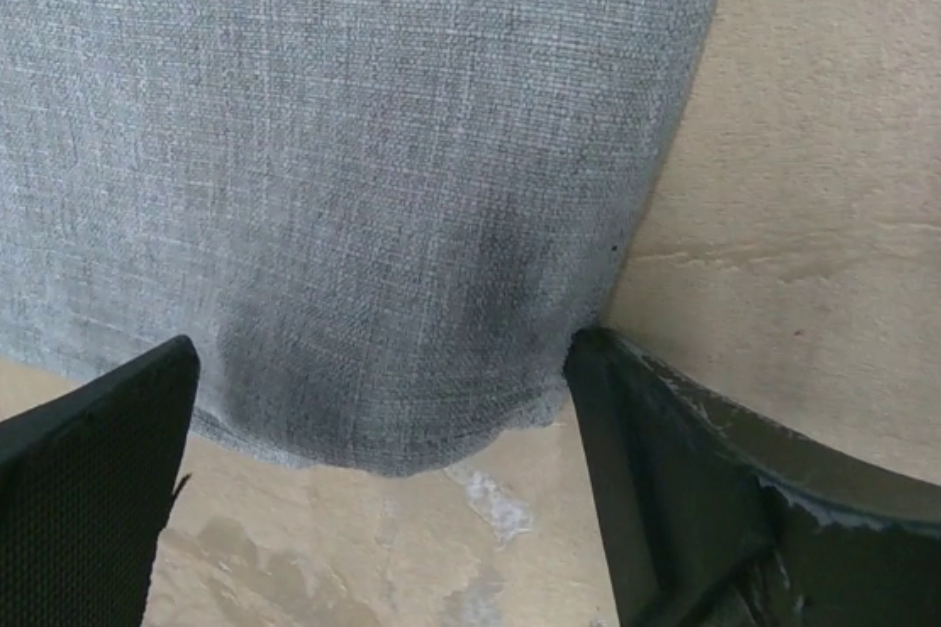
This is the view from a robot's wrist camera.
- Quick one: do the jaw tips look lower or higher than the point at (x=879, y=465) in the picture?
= higher
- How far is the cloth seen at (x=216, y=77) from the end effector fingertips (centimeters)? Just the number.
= 6.7
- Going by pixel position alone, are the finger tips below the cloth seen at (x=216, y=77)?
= yes
